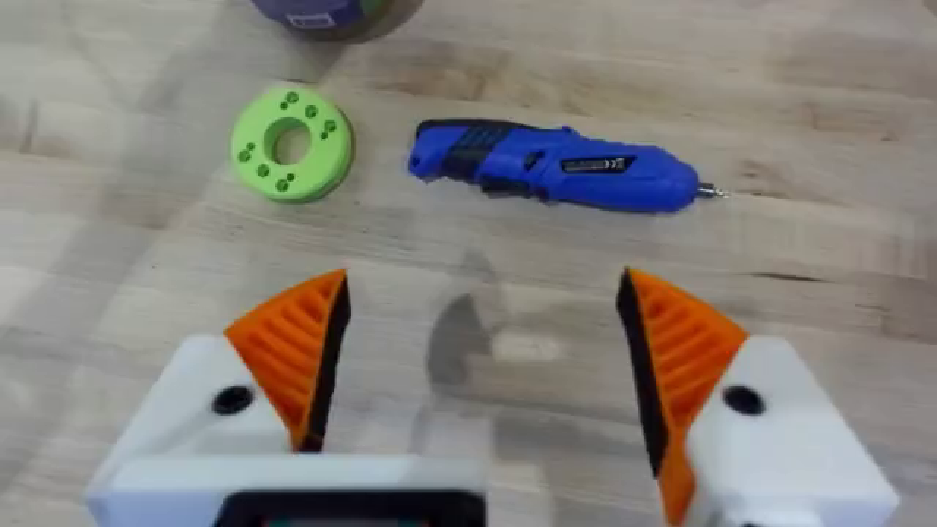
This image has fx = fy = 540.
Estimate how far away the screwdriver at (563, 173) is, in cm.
35.1
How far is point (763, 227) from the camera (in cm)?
39.9
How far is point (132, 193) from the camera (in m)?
0.427
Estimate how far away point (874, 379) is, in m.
0.380
